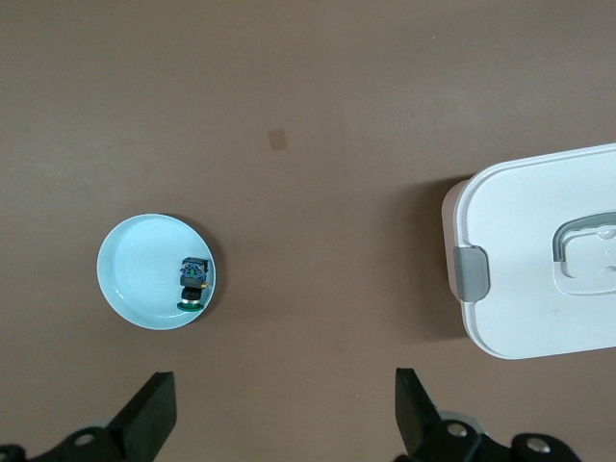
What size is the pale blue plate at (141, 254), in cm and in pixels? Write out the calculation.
Real size ≈ 18.4 cm
Opposite edges: (97, 271), (215, 271)
Size in the image = 215 - 97 = 118 px
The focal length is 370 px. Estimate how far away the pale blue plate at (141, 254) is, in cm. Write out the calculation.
Distance from the camera = focal length · real size / size in the image = 370 · 18.4 / 118 = 57.7 cm
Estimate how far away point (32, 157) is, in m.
0.564
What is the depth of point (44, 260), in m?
0.590
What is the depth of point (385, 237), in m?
0.574
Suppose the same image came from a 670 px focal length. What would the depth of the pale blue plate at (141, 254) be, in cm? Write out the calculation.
Distance from the camera = focal length · real size / size in the image = 670 · 18.4 / 118 = 104.5 cm
